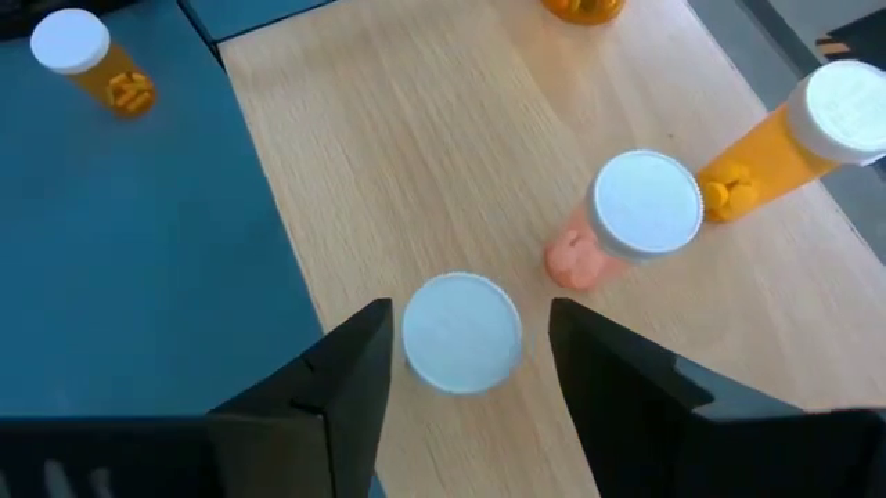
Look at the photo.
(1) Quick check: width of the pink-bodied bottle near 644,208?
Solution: Around 2.3 centimetres.
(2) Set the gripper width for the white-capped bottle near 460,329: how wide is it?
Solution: Around 2.6 centimetres.
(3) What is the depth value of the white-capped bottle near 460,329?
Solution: Around 9.8 centimetres.
